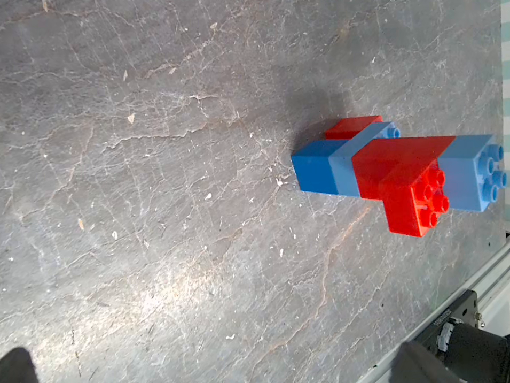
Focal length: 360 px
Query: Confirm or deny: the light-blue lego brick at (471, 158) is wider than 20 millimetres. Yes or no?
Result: yes
